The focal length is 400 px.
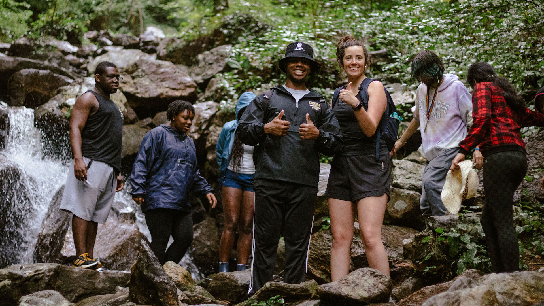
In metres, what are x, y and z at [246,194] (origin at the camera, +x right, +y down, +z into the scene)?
(-0.32, 0.52, 4.98)

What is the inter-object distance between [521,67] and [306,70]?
3872mm

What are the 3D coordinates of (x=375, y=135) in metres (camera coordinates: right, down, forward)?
(0.85, -0.14, 3.26)

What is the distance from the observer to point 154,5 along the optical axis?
66.9ft

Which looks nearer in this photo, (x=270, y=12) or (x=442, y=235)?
(x=442, y=235)

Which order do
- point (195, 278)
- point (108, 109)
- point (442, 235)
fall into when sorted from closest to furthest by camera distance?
point (442, 235) → point (108, 109) → point (195, 278)

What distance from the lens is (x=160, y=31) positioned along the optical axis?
63.8 feet

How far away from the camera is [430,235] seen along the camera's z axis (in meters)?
3.83

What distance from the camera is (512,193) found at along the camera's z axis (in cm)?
309

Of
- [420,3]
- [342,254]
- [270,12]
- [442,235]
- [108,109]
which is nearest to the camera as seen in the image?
[342,254]

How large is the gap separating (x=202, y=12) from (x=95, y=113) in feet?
30.6

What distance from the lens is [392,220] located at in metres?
5.43

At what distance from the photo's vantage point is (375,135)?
3.26 meters

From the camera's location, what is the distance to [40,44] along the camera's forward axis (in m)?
13.6

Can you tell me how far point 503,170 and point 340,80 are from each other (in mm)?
6219

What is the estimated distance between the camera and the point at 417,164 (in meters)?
5.98

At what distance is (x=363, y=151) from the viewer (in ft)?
10.6

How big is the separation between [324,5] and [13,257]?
9644 mm

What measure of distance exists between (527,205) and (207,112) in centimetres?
630

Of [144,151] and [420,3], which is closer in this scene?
[144,151]

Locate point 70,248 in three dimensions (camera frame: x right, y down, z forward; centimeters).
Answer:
(-290, 138, 568)

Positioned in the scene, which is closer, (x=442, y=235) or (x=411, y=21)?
(x=442, y=235)

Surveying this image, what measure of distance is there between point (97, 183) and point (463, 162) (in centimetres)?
363
